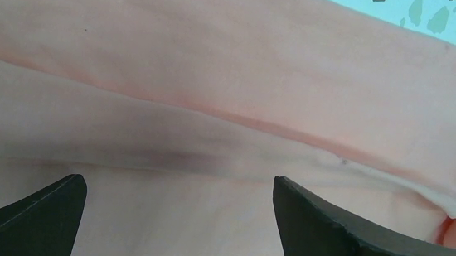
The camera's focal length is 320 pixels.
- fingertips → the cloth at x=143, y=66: 6.1 cm
